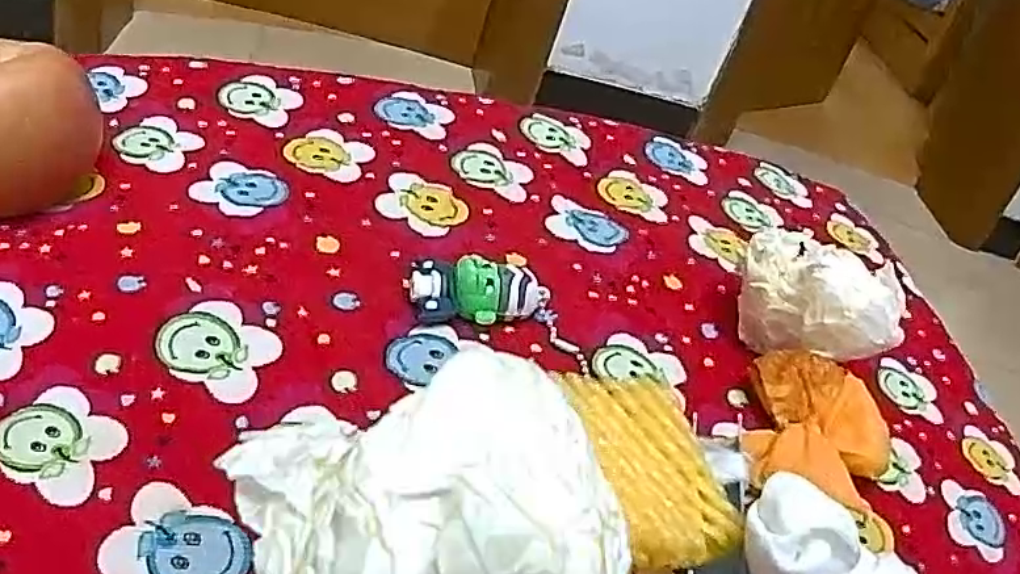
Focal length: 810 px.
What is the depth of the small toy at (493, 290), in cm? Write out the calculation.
Physical size ≈ 4.8 cm
Edge pixels: (408, 290), (546, 290)
Apparent size = 546 − 408 = 138 px
Depth = focal length × physical size ÷ apparent size = 810 × 4.8 ÷ 138 = 28.2 cm
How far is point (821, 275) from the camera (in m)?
0.274
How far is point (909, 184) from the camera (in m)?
2.039
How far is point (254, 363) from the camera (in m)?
0.242
